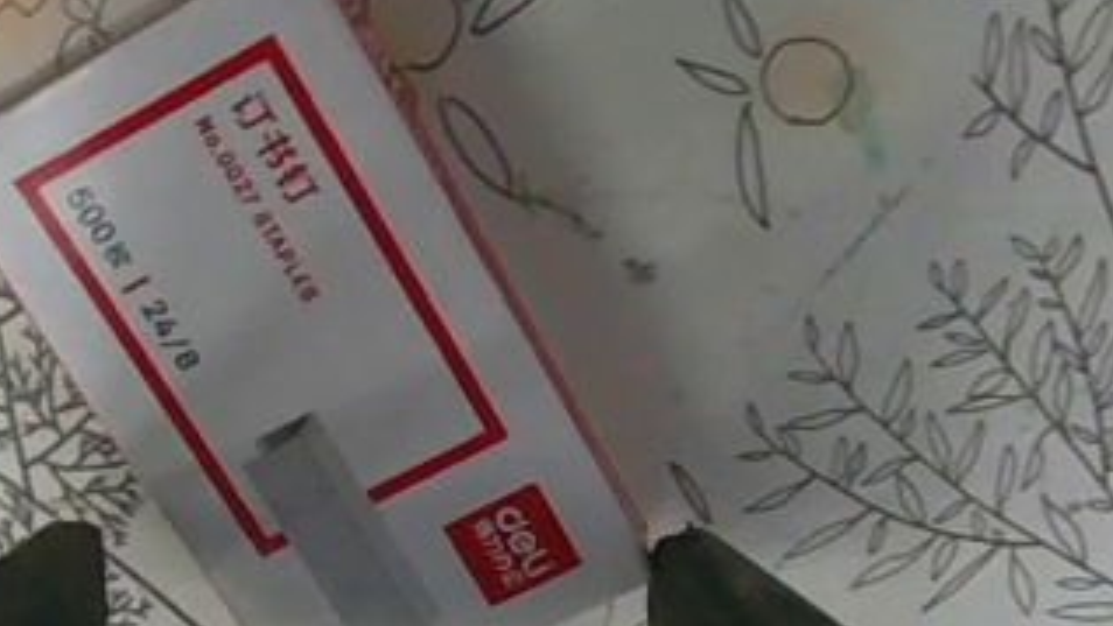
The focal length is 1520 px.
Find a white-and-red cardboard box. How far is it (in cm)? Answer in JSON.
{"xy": [208, 197], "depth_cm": 13.2}
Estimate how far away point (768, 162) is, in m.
0.141
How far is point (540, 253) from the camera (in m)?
0.145
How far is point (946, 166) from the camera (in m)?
0.140
